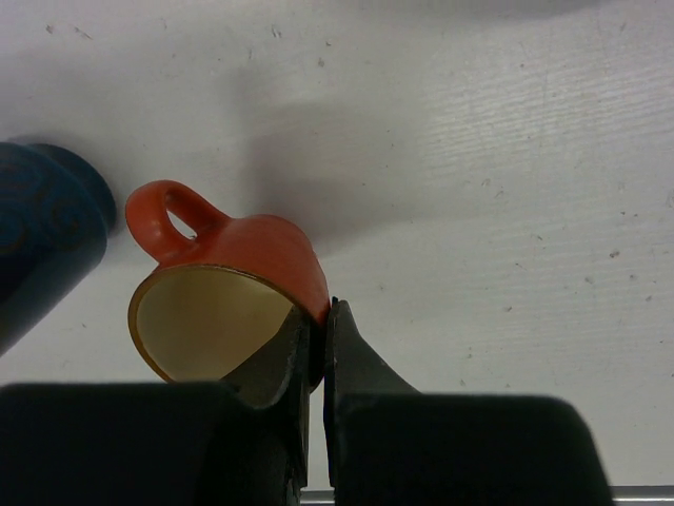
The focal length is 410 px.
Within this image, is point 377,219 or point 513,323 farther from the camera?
point 513,323

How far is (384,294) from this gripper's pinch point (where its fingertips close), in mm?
60

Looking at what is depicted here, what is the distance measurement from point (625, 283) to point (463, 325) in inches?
2.88

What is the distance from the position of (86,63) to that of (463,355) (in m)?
0.21

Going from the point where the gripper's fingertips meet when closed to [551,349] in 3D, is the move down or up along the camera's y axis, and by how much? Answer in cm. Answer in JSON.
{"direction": "down", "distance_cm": 2.3}

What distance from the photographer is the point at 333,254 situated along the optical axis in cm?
19.1

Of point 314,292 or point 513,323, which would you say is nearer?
point 314,292

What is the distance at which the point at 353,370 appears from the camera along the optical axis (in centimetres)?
8.2

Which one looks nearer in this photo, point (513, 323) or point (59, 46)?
point (59, 46)

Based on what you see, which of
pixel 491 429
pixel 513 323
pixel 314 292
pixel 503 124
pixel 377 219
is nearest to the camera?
pixel 491 429

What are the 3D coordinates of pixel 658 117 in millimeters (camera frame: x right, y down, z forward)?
(111, -49, 143)

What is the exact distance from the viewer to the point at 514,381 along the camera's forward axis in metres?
0.22

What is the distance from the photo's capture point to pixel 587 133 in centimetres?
14.8

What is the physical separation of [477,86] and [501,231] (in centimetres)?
6.1

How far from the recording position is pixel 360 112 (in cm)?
15.3

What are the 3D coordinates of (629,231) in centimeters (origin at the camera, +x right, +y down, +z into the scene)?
(11.8, -1.0, 16.7)

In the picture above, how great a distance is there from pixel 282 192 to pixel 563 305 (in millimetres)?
140

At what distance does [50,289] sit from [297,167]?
103 millimetres

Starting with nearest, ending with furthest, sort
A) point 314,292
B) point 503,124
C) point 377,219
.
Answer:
point 314,292 → point 503,124 → point 377,219

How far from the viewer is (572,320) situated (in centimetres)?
19.6

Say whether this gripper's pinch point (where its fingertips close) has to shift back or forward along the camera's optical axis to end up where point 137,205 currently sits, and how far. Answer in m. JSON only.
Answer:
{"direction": "back", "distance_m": 0.032}

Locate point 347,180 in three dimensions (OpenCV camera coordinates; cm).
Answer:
(0.1, -3.1, 17.0)

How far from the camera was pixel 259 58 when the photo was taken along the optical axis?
0.482 ft

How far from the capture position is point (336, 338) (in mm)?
100

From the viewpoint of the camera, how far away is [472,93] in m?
0.14

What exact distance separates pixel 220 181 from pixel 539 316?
6.34 inches

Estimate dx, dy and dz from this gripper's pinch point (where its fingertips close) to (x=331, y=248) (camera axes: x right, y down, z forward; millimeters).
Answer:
(2, -28, 41)
